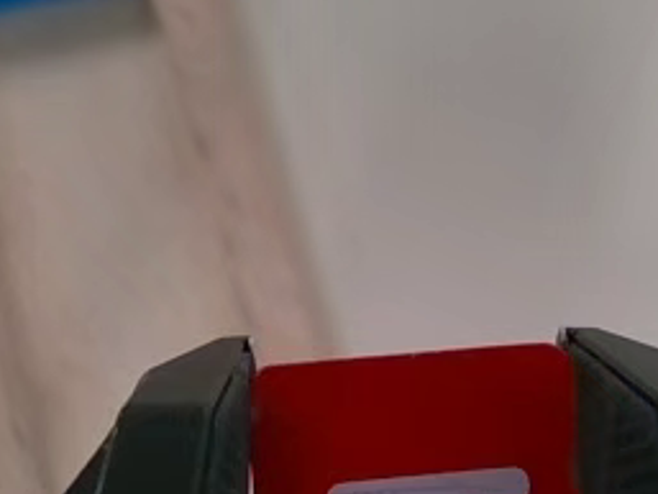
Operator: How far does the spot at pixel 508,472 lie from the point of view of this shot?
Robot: About 9.7 centimeters
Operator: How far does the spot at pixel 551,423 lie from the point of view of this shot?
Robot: About 9.7 centimeters
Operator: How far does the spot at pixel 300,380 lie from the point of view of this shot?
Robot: About 9.7 centimeters
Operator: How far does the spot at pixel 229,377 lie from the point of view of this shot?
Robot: About 8.9 centimeters
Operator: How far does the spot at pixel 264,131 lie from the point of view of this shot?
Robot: About 15.5 centimeters
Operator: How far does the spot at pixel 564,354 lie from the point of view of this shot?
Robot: About 9.6 centimeters
